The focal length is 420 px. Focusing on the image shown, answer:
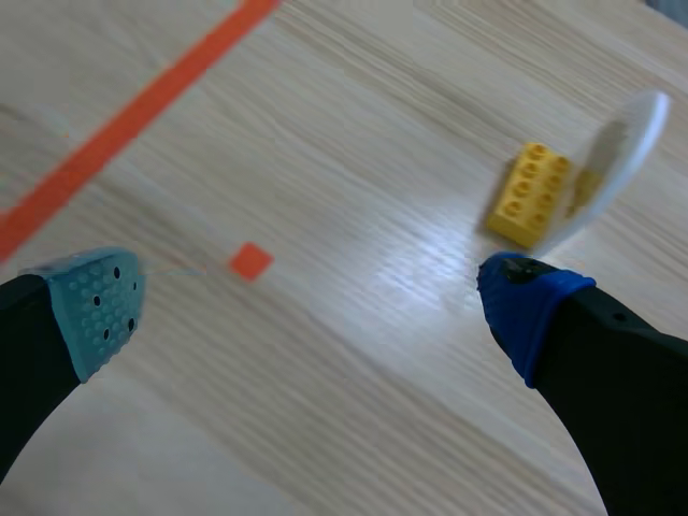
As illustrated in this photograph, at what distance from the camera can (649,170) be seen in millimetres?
322

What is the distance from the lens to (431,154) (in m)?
0.29

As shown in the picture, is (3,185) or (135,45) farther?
(135,45)

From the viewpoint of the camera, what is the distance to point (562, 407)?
8.8 centimetres

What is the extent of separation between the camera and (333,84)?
30.2 cm

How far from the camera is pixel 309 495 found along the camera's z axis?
21.6 cm

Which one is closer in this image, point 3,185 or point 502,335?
point 502,335

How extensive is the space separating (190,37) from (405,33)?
0.16 meters

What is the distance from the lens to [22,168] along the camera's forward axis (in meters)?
0.25

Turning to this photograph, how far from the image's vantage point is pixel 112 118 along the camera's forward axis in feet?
0.87

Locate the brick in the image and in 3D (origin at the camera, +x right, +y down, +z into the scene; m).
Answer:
(530, 195), at (0.118, -0.040, 0.274)

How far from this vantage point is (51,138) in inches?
10.04

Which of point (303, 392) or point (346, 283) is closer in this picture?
point (303, 392)

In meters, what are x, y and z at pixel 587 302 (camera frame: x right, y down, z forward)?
(0.046, 0.009, 0.081)

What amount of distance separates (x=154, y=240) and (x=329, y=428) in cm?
14.7

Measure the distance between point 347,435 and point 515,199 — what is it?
0.18 metres

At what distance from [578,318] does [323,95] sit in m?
0.26

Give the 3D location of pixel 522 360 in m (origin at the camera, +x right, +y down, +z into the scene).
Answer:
(0.041, 0.025, 0.098)
